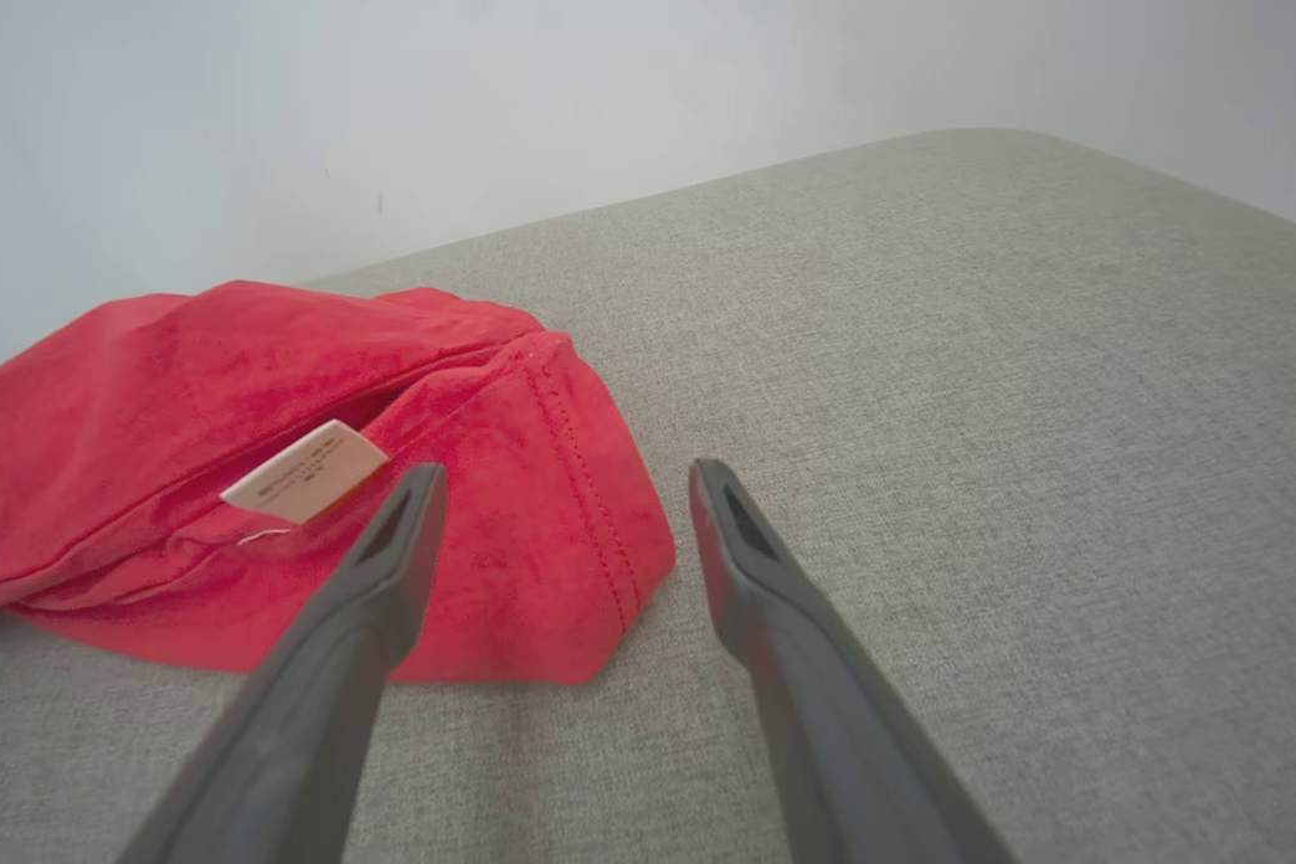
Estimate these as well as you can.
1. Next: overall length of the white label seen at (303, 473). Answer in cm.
Around 3.2 centimetres, longest side.
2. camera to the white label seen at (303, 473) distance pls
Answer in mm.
About 148 millimetres.
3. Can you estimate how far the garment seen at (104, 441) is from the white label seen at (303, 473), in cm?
About 7.4 centimetres, straight-line.
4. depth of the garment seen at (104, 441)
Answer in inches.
Close to 6.7 inches.
